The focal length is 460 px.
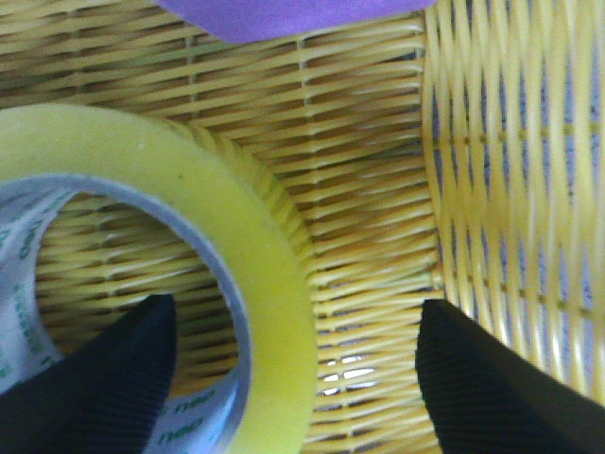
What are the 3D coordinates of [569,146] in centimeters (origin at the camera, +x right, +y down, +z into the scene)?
(6.3, -1.6, 10.9)

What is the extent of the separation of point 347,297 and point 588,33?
0.320ft

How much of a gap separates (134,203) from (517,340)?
0.353ft

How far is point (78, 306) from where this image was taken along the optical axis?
0.509ft

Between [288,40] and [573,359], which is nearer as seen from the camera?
[573,359]

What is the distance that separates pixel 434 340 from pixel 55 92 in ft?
0.43

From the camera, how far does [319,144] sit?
14.8 cm

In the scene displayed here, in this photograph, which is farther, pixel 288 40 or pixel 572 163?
pixel 288 40

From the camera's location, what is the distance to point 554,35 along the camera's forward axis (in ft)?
0.35

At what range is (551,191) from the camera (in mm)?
114

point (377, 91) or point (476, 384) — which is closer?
point (476, 384)

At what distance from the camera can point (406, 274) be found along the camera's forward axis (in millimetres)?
153

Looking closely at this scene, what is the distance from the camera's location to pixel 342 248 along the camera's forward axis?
153mm

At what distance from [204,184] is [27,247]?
0.08 meters

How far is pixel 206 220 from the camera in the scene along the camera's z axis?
103 mm

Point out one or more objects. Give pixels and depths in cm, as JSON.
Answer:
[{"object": "tape", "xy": [237, 228], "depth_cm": 10.3}]

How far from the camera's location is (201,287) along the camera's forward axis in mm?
154

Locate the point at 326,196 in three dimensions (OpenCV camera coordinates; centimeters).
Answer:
(0.9, -0.6, 15.0)
